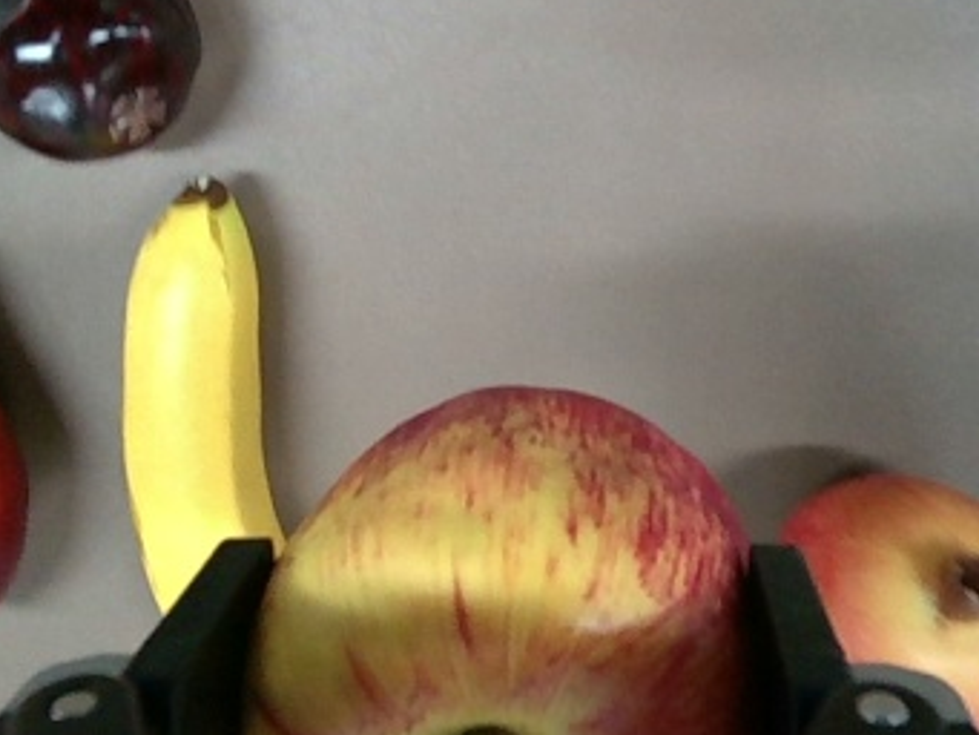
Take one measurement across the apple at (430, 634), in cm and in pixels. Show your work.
True size ≈ 5.8 cm
Opposite edges: (256, 634), (742, 634)
Size in pixels = 742 - 256 = 486 px
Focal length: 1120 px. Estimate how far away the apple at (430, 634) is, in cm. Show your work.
Depth = focal length × true size / size in pixels = 1120 × 5.8 / 486 = 13.4 cm
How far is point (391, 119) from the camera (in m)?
0.335
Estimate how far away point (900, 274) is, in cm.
34.0
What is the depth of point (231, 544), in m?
0.153
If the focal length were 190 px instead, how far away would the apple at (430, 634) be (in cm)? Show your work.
Depth = focal length × true size / size in pixels = 190 × 5.8 / 486 = 2.3 cm
